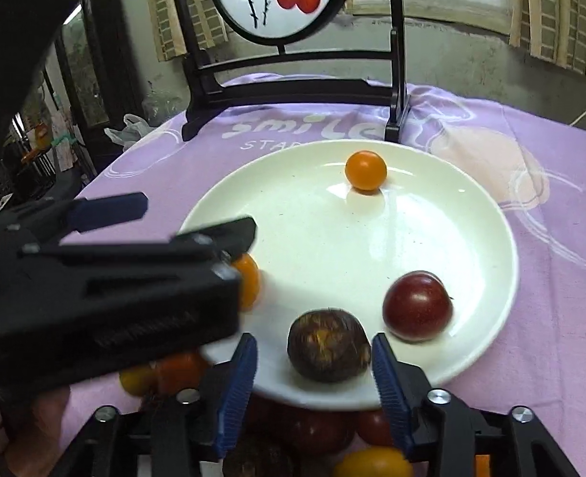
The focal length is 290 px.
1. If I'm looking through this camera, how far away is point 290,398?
Its depth is about 123 mm.
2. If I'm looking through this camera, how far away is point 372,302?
Its depth is about 186 mm.
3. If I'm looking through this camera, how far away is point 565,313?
Its depth is about 142 mm.
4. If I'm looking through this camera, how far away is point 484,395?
Its depth is about 129 mm.
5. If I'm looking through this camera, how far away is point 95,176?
Its depth is about 1606 mm.
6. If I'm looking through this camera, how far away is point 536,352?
Its depth is about 135 mm.
